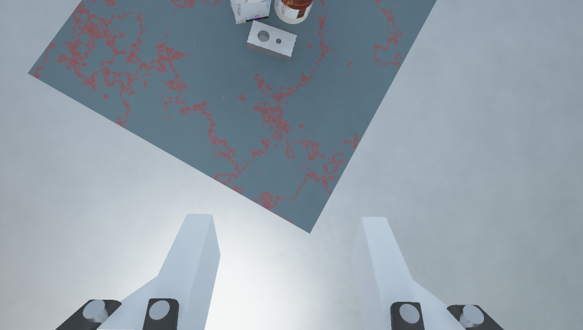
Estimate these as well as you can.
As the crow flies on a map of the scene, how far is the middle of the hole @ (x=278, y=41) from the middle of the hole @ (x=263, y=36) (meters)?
0.02
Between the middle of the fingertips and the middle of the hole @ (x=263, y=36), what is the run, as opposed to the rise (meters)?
0.21
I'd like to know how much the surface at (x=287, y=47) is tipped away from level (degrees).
0
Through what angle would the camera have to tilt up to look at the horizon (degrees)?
80
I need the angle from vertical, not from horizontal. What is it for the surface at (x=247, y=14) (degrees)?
0
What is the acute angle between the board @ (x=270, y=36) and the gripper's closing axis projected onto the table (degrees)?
14
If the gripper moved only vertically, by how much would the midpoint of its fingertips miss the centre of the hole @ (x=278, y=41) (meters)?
0.21
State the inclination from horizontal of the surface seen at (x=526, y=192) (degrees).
0
